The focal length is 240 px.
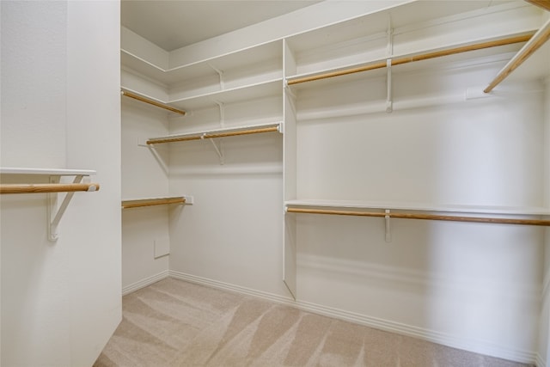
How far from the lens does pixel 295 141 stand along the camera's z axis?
2.08 m

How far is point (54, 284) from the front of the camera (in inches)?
45.3

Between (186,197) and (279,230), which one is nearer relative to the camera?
(279,230)

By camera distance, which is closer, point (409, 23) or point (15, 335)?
point (15, 335)

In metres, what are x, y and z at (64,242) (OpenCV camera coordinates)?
(-1.03, 0.29, 1.18)

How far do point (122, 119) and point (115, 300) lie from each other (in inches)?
65.3

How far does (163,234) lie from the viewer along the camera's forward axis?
2766 millimetres

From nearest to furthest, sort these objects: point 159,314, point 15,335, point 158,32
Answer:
1. point 15,335
2. point 159,314
3. point 158,32

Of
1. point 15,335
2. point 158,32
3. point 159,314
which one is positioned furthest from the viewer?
point 158,32

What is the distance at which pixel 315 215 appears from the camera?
81.1 inches

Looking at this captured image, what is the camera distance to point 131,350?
5.22ft

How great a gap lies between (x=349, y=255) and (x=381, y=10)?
1756 mm

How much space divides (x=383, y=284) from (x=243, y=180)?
1.49 metres

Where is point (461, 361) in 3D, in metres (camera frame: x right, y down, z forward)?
(1.17, 1.11, 1.51)

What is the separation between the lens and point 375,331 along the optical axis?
1806 mm

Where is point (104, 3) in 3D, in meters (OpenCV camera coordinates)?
(-0.97, -1.02, 1.36)

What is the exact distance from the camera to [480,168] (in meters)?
1.57

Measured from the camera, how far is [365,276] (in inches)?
74.6

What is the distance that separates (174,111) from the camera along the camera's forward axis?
259 centimetres

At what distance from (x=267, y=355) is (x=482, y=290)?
4.80 ft

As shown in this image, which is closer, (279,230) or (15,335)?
(15,335)

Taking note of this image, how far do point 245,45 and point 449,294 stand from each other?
2671mm

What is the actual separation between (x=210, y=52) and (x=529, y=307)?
128 inches
